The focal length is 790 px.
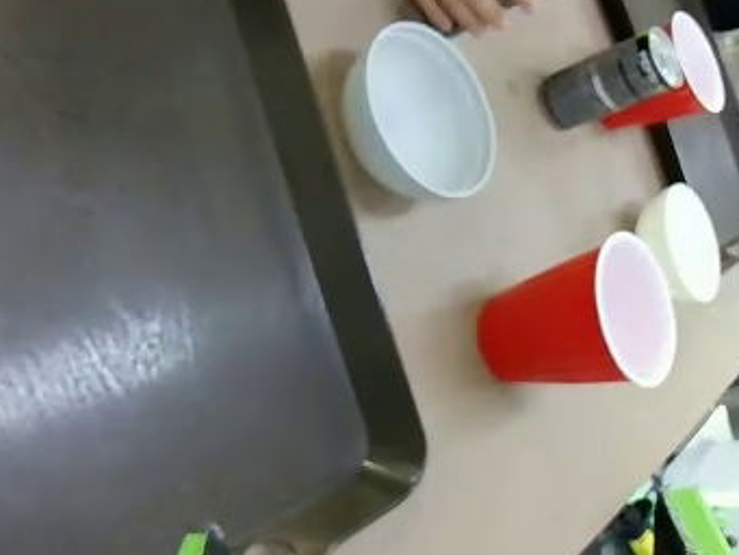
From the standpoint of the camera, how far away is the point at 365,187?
48.6cm

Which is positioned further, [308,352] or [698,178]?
[698,178]

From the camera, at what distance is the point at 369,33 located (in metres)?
0.52

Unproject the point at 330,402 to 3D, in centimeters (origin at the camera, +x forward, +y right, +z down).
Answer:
(43.6, -2.2, 7.0)

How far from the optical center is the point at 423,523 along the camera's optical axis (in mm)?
470

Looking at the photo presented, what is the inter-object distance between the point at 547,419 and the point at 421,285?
6.15 inches

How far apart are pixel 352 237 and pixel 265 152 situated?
0.07m

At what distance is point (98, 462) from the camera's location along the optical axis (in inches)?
13.19

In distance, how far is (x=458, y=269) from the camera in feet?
1.77

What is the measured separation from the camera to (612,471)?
62.2 centimetres

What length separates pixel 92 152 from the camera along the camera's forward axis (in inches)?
14.12

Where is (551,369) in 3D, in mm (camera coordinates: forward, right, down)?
(499, 118, 61)

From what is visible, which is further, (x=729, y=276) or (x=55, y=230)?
(x=729, y=276)

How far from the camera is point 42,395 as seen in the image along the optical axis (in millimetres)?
322

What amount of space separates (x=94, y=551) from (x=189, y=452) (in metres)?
0.07

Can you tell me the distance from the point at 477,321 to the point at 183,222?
23.4cm

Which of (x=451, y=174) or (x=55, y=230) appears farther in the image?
(x=451, y=174)
